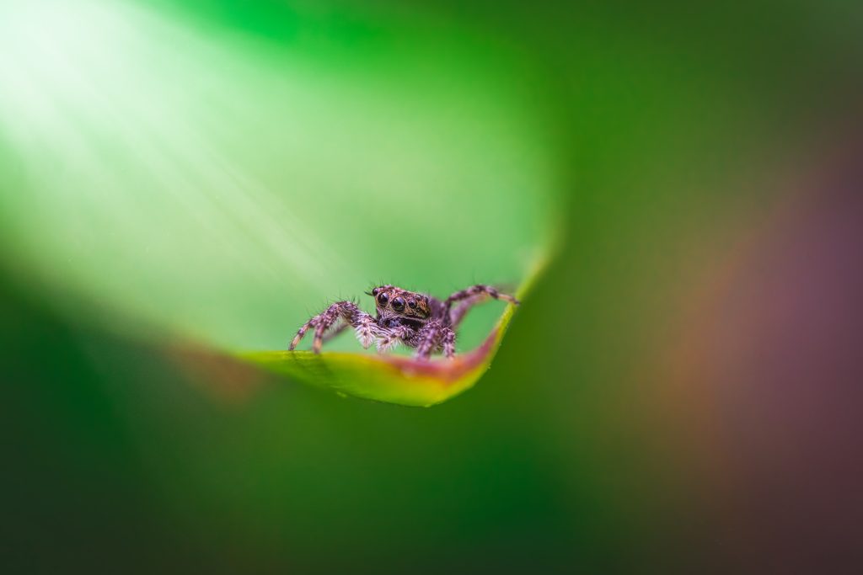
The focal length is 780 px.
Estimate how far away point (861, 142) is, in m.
0.031
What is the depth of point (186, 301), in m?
0.025
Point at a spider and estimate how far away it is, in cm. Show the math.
Location: (400, 320)
Opposite edges: (297, 332), (517, 302)
Size in the image = sqrt((517 - 297)**2 + (332 - 302)**2) = 222 px
True size ~ 1.2 cm
Depth = focal length * true size / size in the image = 780 * 1.2 / 222 = 4.2 cm
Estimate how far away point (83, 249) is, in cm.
2.6
